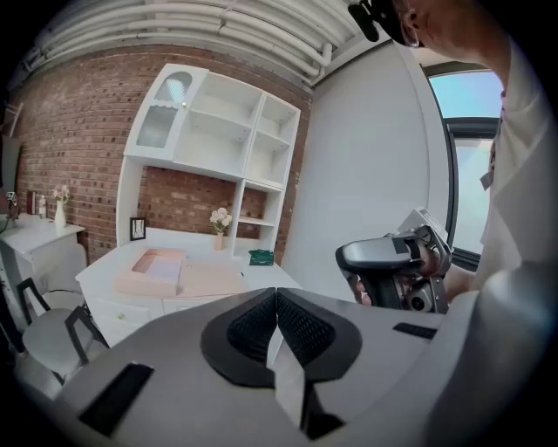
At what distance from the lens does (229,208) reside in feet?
3.409

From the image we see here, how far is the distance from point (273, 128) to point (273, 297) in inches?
49.88

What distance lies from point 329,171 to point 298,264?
2.840 ft

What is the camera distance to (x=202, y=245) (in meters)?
0.878

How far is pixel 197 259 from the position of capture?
2.175 ft

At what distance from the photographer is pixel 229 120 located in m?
0.636

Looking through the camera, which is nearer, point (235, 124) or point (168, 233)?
point (235, 124)

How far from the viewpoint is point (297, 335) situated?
0.075m

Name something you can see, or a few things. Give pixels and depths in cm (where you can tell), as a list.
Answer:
- paper (163,265): 49.1 cm
- box (138,281)

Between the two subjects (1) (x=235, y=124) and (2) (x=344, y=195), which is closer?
(1) (x=235, y=124)

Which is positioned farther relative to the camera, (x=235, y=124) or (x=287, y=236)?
(x=287, y=236)

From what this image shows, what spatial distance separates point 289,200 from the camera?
1.299 m

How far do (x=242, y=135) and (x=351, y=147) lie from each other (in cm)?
79.3

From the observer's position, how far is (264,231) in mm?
1046

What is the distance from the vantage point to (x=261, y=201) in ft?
3.783

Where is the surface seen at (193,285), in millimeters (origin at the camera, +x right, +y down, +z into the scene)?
(-340, 248, 449)

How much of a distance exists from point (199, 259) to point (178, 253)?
0.122 meters

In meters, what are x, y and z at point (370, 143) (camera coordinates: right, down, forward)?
(0.628, -0.539, 0.695)
